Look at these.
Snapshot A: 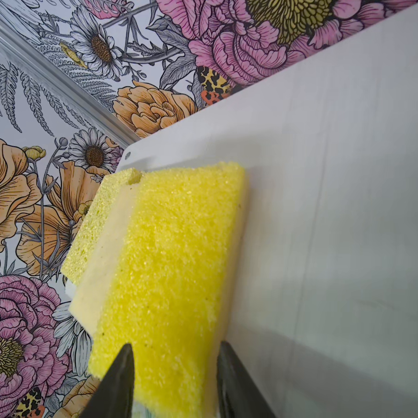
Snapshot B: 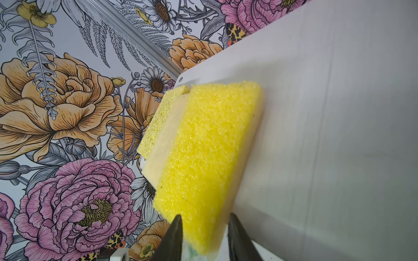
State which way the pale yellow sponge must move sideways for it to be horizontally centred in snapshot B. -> right
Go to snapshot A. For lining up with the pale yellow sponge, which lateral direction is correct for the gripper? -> left
